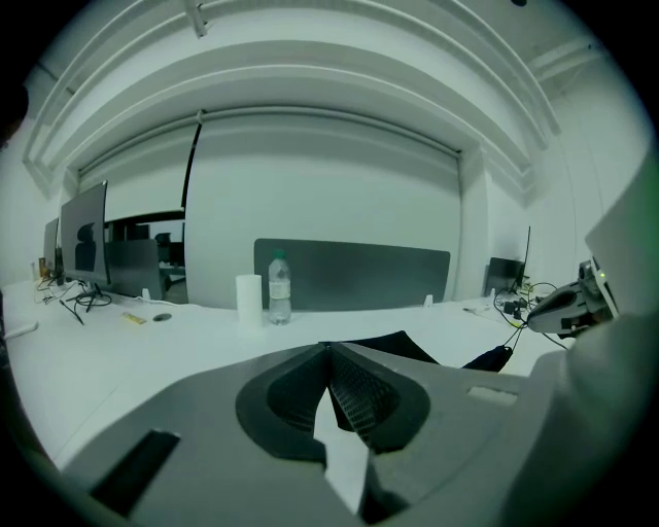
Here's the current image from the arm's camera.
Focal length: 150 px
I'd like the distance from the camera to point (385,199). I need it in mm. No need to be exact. approx. 788 mm
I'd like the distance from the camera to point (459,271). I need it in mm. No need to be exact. approx. 923 mm
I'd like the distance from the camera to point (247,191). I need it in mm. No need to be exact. approx. 675 mm
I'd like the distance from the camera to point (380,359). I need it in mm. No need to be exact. approx. 78 mm
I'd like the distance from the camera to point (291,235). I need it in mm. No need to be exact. approx. 736 mm
